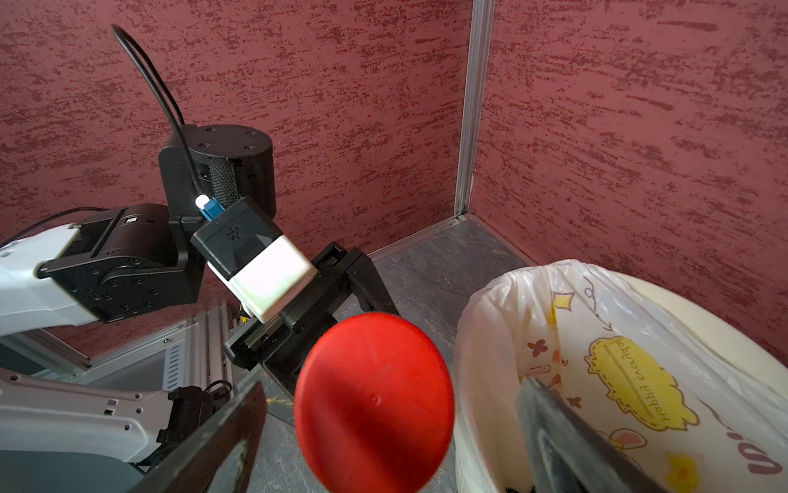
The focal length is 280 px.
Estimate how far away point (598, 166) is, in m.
0.501
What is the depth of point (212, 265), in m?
0.152
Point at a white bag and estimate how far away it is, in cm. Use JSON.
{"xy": [559, 324], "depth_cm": 30.3}
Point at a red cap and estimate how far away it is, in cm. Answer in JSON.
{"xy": [373, 389], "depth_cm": 10.6}
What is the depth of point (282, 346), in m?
0.188
